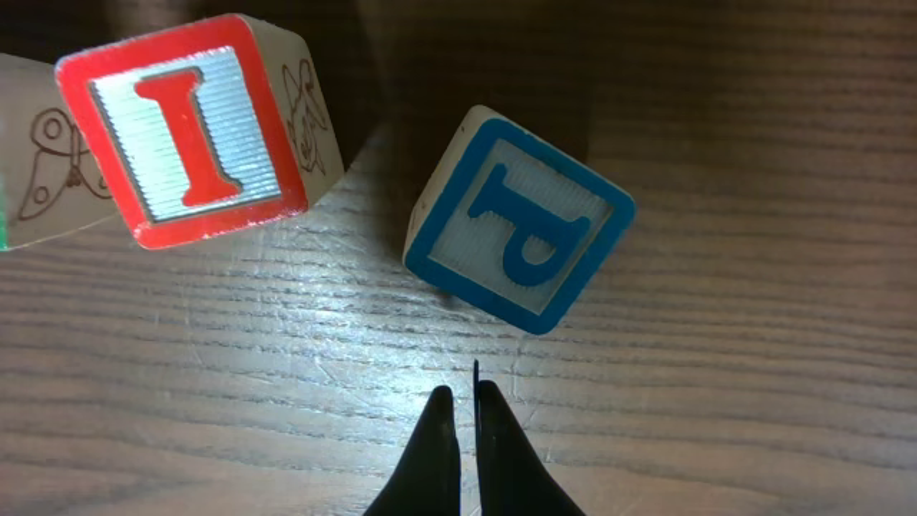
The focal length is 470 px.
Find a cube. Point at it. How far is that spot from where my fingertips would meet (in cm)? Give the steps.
Where the fingertips would meet: pixel (453, 426), depth ≈ 9.5 cm
Cube: pixel (520, 217), depth ≈ 7.6 cm
Ahead = object depth - fingertip depth = 7.6 - 9.5 = -1.9 cm
Right of the fingertips ≈ 1.1 cm
Down from the fingertips ≈ -4.1 cm
Straight-line distance = √(ahead² + right² + down²) = √((-1.9)² + 1.1² + (-4.1)²) = 4.7 cm
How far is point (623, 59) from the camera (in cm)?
9.6
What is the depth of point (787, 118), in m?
0.10
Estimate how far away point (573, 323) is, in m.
0.12
